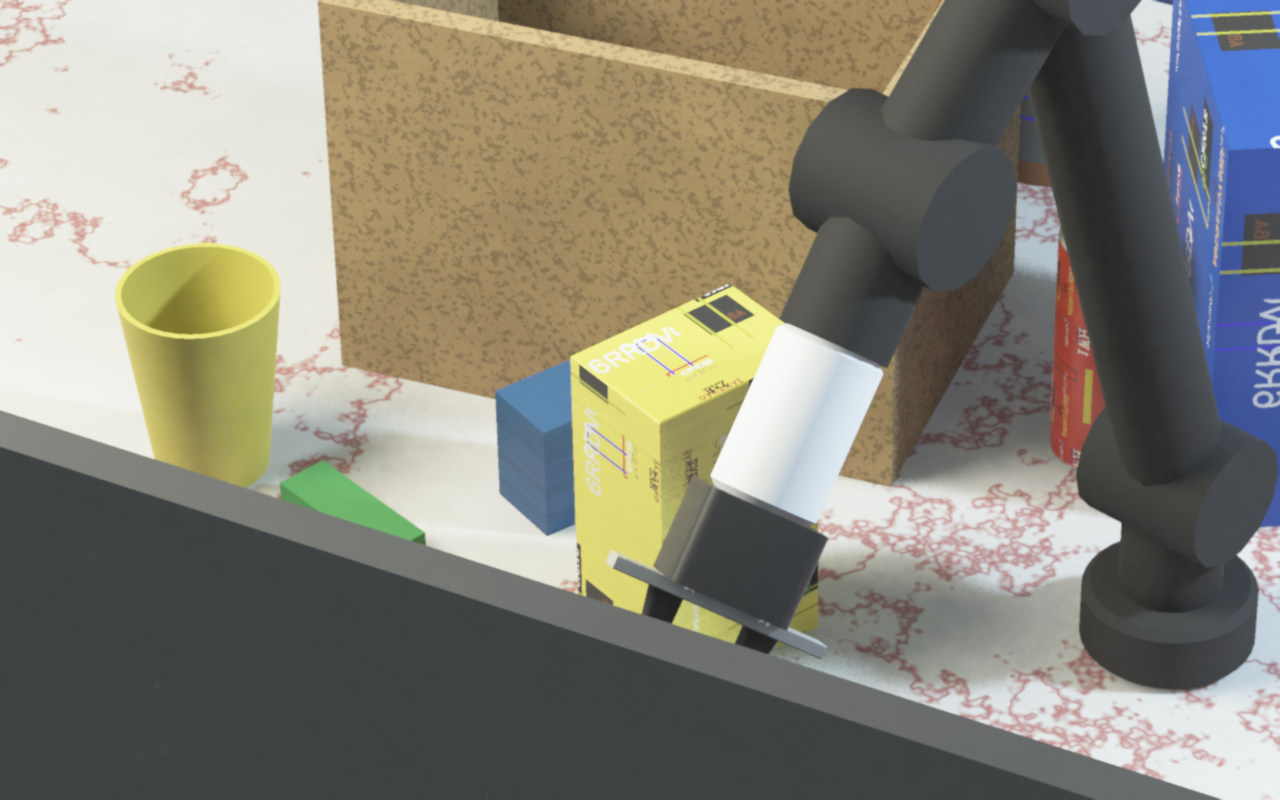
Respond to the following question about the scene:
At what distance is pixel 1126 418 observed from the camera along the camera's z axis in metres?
2.136

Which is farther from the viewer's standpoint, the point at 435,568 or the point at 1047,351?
the point at 1047,351

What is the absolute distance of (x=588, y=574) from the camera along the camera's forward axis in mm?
2232

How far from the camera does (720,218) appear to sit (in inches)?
90.49

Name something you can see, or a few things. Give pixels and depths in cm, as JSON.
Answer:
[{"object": "cup", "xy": [204, 356], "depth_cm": 229.4}]

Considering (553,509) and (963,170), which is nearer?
(963,170)

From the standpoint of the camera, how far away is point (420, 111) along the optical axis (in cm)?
233.1

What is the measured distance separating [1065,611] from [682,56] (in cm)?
39.9

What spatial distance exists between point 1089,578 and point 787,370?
35.5 cm

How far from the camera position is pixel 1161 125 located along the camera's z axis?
261.5 cm

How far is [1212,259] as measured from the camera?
88.60 inches

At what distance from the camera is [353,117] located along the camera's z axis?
7.706 ft

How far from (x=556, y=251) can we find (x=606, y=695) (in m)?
0.629

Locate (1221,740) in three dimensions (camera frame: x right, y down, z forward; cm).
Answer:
(27.0, 15.8, 219.5)

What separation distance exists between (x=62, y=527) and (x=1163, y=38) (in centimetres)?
102.5

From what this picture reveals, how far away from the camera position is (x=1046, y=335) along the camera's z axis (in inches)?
96.72

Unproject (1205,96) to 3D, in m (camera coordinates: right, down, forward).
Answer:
(0.269, -0.144, 2.247)

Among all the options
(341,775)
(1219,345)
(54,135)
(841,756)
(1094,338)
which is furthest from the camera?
(54,135)
